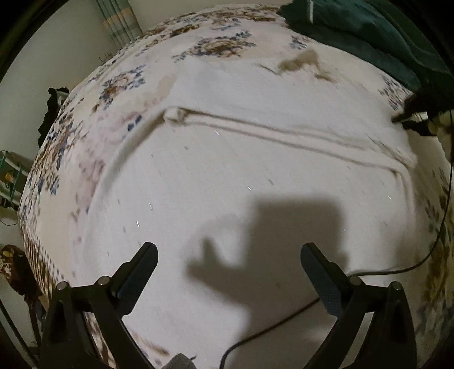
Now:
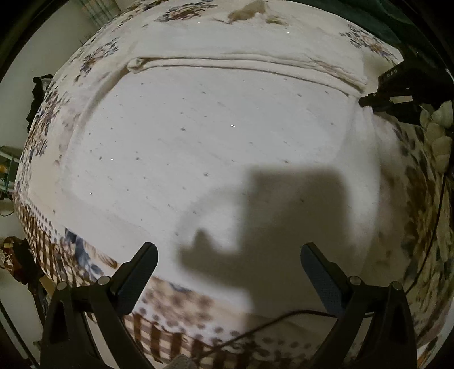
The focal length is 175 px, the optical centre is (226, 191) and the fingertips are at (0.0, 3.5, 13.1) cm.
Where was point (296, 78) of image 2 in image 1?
[358, 163]
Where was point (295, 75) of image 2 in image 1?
[357, 159]
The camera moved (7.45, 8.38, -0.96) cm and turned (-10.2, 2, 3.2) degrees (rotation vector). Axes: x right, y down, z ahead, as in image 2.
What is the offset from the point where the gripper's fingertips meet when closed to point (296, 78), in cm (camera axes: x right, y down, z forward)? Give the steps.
Match in image 1: (358, 163)
Lens distortion: too large to triangulate
Estimated depth ≈ 19.6 cm
Right of the camera ≈ 10.0 cm
Down from the camera ≈ -16.1 cm
From the fingertips = (right, down, depth) - fingertips = (10.0, -16.1, 19.6) - (0.0, 3.5, 13.1) = (10.0, -19.6, 6.5) cm
Between the fingers? no
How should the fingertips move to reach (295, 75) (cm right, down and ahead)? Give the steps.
Match in image 1: (357, 159)
Lens distortion: too large to triangulate
Estimated depth ≈ 19.4 cm
Right of the camera ≈ 9.8 cm
Down from the camera ≈ -16.5 cm
From the fingertips = (right, down, depth) - fingertips = (9.8, -16.5, 19.4) - (0.0, 3.5, 13.1) = (9.8, -20.0, 6.3) cm
Between the fingers? no
